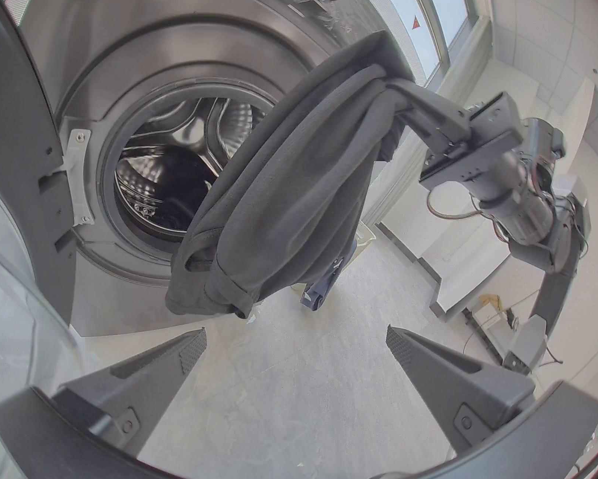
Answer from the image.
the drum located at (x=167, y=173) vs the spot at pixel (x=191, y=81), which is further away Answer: The drum located at (x=167, y=173).
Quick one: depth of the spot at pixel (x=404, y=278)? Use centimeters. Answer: 175.1 cm.
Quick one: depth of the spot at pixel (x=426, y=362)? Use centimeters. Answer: 6.4 cm.
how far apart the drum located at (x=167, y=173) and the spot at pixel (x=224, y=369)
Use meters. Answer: 0.593 m.
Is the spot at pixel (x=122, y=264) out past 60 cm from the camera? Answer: No.
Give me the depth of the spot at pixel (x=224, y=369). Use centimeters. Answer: 48.1 cm.
